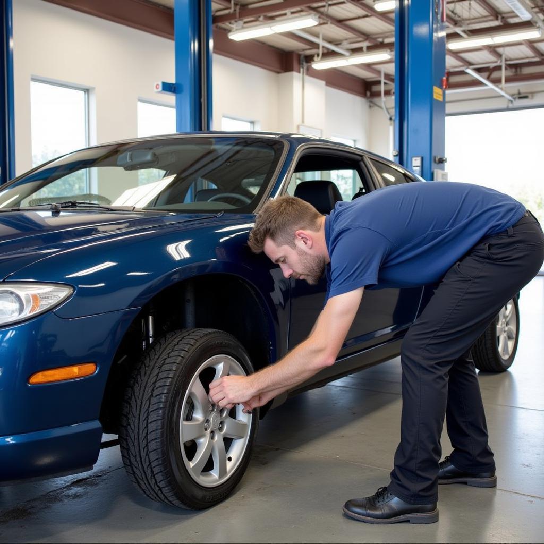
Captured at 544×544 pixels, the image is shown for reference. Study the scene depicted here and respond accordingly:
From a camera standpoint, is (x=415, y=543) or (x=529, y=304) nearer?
(x=415, y=543)

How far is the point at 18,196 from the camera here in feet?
9.87

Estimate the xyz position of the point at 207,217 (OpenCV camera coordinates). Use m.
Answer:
(-0.24, -0.20, 2.42)

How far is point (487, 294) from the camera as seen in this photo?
2.17m

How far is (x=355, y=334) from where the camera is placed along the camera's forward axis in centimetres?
292

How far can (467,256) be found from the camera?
7.22 ft

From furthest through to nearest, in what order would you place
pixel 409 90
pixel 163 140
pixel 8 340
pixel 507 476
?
pixel 409 90 > pixel 163 140 > pixel 507 476 > pixel 8 340

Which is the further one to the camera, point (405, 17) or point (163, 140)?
point (405, 17)

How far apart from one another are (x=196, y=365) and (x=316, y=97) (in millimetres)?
15606

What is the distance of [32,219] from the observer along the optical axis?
2400 millimetres

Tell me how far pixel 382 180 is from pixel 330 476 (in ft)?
5.33

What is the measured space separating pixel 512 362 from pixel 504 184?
1428 centimetres

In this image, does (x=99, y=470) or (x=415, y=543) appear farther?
(x=99, y=470)

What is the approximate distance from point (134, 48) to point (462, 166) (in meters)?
10.2

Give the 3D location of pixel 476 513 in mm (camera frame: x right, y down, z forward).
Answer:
(688, 813, 2221)

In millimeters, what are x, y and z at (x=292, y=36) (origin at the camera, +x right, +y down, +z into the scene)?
(458, -5278, 14773)

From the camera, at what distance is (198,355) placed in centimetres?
212

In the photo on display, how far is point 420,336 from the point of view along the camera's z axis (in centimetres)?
216

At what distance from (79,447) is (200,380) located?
0.49 m

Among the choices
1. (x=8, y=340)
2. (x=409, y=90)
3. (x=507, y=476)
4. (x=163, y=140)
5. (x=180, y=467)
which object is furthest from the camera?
(x=409, y=90)

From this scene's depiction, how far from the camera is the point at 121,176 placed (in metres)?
2.96

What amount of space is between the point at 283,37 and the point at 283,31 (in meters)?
3.21

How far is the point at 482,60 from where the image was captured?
55.6 feet
